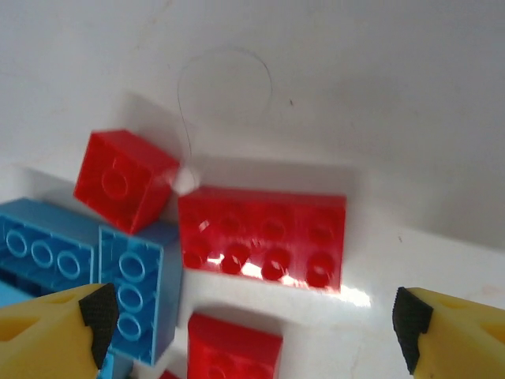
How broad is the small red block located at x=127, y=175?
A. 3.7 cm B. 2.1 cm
A.
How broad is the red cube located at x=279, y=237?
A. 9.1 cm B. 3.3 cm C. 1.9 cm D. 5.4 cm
B.
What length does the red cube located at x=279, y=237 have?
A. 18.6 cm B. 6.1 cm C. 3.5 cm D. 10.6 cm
B.
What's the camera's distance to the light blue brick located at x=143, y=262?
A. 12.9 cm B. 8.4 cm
A.
